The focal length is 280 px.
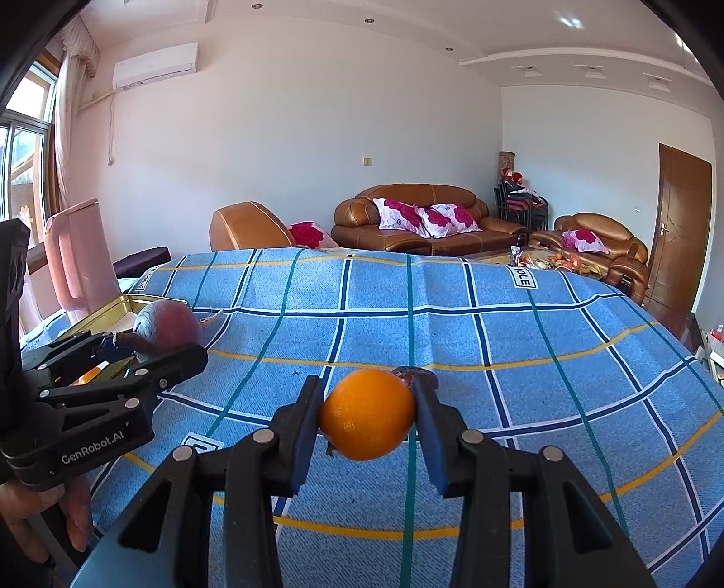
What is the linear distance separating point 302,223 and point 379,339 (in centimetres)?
193.2

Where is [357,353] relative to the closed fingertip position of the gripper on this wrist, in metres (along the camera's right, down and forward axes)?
(-0.009, 0.005, 0.142)

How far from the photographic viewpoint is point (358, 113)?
7.459ft

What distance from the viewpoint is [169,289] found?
0.37 metres

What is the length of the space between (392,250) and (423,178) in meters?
1.53

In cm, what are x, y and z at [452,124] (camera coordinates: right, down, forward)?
(111.6, -238.3, 283.1)

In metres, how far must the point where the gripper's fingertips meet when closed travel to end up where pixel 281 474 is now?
0.07

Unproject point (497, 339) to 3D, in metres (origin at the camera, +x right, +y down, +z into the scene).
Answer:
(0.136, 0.029, 0.262)

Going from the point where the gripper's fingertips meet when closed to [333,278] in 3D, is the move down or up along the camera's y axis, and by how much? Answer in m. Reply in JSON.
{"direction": "up", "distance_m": 0.076}

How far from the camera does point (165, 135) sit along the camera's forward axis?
58.93 inches

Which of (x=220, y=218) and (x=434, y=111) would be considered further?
(x=434, y=111)

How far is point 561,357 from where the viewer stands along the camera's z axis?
230mm

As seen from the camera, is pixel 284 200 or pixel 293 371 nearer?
pixel 293 371

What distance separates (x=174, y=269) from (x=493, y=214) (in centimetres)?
406.5

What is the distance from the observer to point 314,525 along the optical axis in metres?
0.12

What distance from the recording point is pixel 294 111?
198.0 centimetres

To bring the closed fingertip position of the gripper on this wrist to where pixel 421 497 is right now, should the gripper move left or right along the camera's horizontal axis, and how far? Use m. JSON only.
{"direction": "right", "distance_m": 0.033}

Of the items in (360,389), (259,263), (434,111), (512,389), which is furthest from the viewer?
(434,111)

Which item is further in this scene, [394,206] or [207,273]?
[394,206]

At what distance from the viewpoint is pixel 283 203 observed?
2.32 metres

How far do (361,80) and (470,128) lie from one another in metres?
1.71

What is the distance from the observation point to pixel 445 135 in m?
2.85

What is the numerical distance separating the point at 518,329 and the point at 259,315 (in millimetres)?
306

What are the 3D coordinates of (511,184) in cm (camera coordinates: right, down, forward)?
(196.7, -170.3, 307.9)

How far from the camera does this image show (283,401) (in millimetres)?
217

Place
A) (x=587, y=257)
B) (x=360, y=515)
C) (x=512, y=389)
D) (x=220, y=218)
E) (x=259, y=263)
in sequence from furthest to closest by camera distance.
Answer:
(x=587, y=257) > (x=220, y=218) > (x=259, y=263) > (x=512, y=389) > (x=360, y=515)

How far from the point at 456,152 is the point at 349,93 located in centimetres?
160.3
